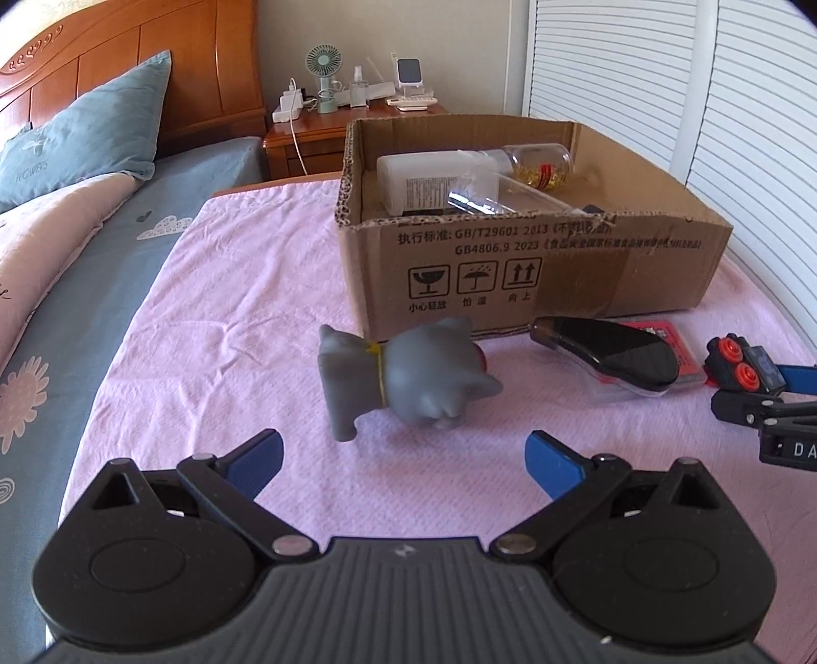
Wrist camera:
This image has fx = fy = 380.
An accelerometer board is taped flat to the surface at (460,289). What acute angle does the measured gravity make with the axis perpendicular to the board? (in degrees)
90°
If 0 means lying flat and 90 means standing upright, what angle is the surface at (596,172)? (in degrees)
89°
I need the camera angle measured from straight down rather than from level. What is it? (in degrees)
44°
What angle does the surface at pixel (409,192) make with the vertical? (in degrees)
11°
